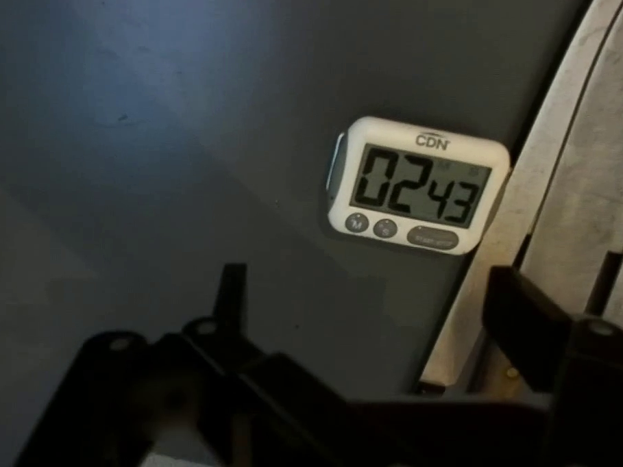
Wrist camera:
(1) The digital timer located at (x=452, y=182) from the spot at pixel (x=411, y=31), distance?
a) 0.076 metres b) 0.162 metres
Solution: a)
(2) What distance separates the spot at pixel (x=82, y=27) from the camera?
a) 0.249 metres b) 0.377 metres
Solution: a)
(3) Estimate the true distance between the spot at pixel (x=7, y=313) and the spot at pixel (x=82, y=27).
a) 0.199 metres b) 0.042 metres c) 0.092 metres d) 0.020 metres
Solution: a)
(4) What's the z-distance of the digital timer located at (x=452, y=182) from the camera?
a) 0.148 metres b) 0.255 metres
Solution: b)
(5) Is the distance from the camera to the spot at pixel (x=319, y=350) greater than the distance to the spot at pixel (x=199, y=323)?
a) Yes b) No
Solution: a)
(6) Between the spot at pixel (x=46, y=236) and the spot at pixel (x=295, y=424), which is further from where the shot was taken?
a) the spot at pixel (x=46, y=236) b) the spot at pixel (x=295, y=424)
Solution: a)
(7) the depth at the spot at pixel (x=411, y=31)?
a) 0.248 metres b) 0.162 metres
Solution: a)
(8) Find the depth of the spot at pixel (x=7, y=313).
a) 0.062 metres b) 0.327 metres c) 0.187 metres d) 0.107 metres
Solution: b)
